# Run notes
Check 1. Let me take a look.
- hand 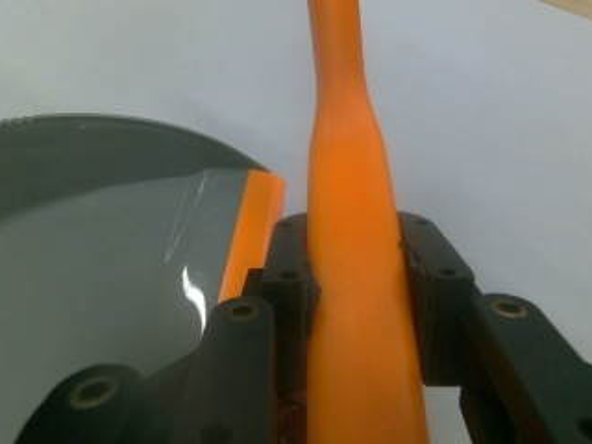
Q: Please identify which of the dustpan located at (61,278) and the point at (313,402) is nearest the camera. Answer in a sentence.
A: Between the dustpan located at (61,278) and the point at (313,402), the one that comes first in depth is the point at (313,402).
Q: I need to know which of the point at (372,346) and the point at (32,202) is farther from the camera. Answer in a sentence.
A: Looking at the point at (372,346) and the point at (32,202), the one further back is the point at (32,202).
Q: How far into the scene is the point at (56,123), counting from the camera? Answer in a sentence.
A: The distance between the lens and the point at (56,123) is 6.5 in.
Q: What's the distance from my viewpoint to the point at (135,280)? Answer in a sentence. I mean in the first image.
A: The range from the camera to the point at (135,280) is 5.8 in.
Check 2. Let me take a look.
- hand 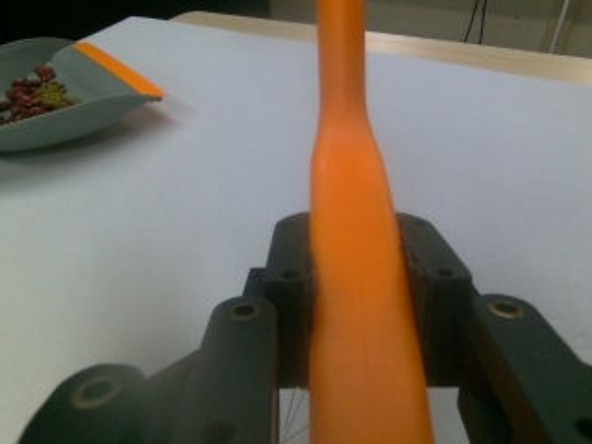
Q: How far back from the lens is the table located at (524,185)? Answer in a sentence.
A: The photo places the table located at (524,185) at a depth of 9.0 in.
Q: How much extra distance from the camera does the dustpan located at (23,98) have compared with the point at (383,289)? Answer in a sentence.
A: Measured from the camera, the dustpan located at (23,98) sits behind the point at (383,289) by 10.8 in.
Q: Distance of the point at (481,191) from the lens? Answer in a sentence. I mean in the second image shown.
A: The point at (481,191) sits 9.0 in from the camera.
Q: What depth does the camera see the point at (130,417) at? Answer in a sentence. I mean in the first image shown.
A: The point at (130,417) has a depth from the camera of 2.1 in.
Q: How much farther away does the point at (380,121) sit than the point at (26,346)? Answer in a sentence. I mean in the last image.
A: The range offset of the point at (380,121) beyond the point at (26,346) is 4.1 in.
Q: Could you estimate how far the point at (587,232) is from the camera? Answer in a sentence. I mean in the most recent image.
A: Looking through the camera, the point at (587,232) is about 7.8 in away.
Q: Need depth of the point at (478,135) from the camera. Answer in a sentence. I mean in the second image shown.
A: The z-distance from the camera to the point at (478,135) is 10.5 in.
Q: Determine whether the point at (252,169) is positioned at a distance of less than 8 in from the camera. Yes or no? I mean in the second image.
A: no
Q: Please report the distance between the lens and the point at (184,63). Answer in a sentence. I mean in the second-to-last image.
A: The depth of the point at (184,63) is 9.3 in.
